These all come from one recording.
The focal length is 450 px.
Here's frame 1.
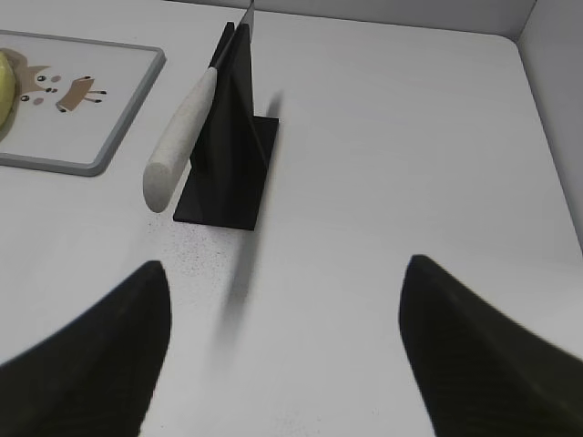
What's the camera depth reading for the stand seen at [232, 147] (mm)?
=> ~416 millimetres
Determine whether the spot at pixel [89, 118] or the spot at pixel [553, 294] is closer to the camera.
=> The spot at pixel [553, 294]
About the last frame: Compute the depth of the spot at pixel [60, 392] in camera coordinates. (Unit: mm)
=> ~65 millimetres
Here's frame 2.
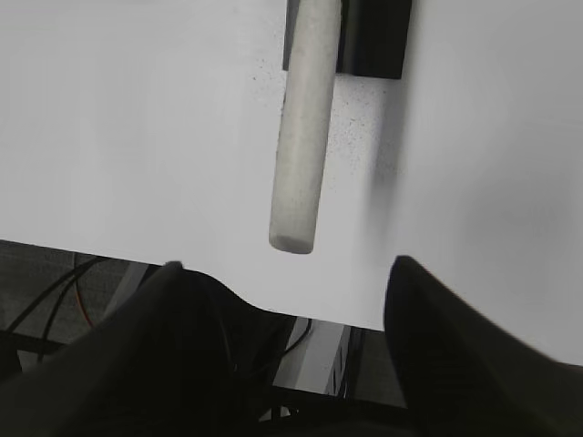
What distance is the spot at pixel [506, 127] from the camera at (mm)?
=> ~287 millimetres
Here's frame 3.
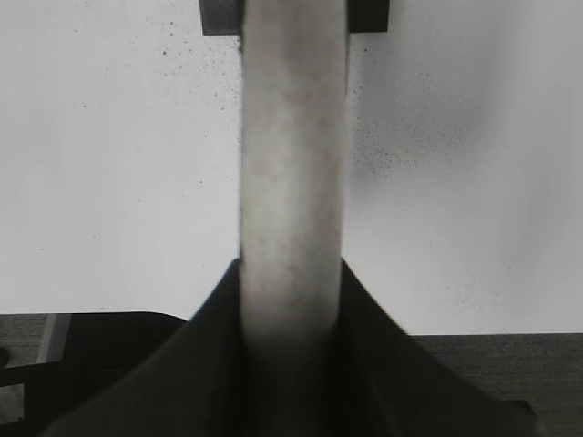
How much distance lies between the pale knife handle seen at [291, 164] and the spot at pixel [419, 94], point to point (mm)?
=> ~145 millimetres
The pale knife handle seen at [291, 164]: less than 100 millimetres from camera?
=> Yep
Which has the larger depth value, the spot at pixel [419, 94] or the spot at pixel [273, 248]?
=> The spot at pixel [419, 94]
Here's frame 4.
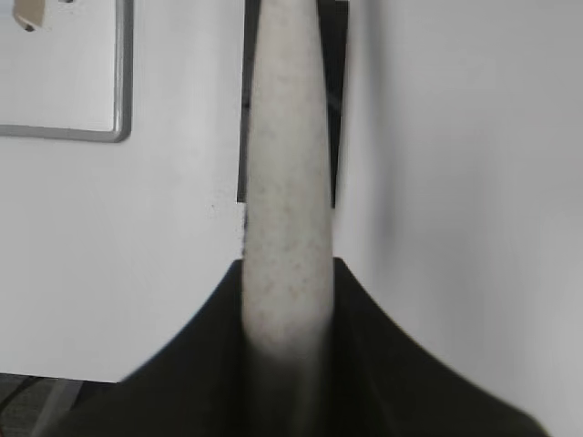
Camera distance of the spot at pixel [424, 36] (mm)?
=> ~343 millimetres
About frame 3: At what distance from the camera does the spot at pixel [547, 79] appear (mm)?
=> ~201 millimetres
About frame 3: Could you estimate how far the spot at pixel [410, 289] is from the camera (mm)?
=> ~266 millimetres
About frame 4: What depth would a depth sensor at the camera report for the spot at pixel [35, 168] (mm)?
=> ~359 millimetres
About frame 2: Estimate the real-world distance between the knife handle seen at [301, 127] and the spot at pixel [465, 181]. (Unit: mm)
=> ~180 millimetres
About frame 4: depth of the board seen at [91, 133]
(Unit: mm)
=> ~350 millimetres
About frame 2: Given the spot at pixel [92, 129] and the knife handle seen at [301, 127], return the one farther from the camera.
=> The spot at pixel [92, 129]
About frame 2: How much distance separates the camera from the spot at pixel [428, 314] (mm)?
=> ~91 millimetres
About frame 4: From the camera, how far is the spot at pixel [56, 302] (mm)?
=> ~372 millimetres
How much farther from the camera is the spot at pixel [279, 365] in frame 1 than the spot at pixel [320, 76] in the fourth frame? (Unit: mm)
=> 250 millimetres
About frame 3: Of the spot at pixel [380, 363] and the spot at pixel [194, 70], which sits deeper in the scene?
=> The spot at pixel [194, 70]
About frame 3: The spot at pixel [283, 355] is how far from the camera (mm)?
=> ~83 millimetres
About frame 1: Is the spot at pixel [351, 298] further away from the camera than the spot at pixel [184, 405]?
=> Yep
